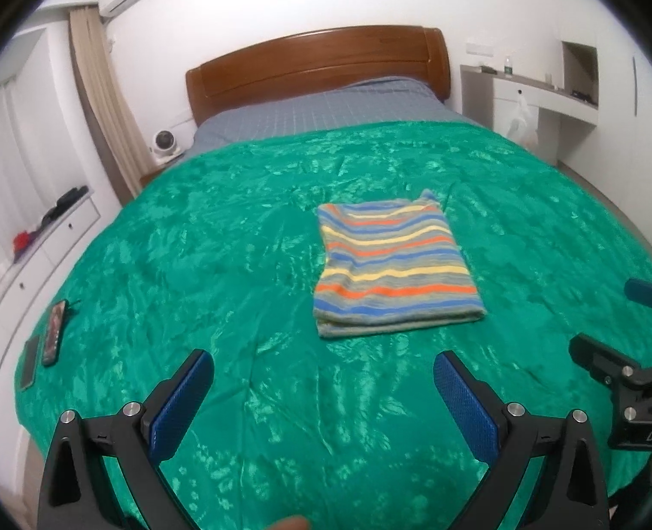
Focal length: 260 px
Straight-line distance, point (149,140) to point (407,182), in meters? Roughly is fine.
2.25 m

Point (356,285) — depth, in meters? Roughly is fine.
0.29 m

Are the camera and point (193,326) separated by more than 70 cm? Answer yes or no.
no

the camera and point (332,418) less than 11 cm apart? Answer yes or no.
no

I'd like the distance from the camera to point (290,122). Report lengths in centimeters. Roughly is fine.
116 cm

